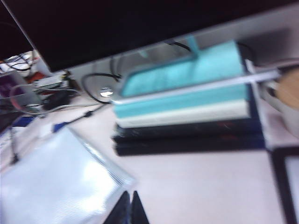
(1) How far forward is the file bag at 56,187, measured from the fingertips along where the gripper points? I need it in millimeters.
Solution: 233 millimeters
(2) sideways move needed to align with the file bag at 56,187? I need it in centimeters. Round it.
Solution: Left: 20 centimeters
